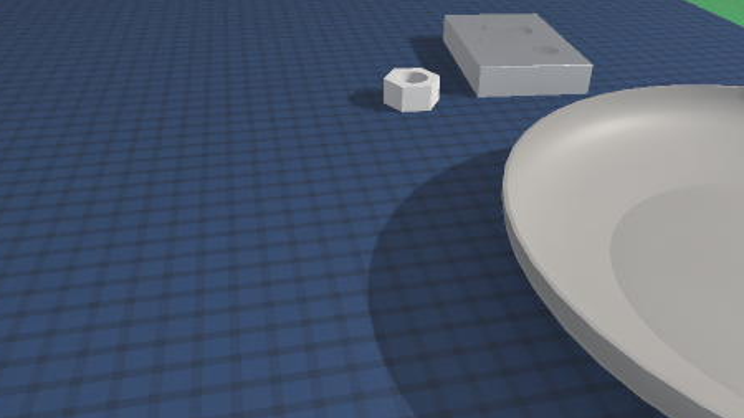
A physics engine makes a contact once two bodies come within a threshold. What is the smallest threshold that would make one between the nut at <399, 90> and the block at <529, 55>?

2.8 centimetres.

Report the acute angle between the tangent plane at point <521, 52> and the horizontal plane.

0°.

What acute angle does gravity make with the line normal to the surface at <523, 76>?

90°.

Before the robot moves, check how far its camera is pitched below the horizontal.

33°.

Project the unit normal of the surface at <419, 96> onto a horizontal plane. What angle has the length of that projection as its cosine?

0°.

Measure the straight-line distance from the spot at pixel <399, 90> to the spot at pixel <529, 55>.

10.3 centimetres.

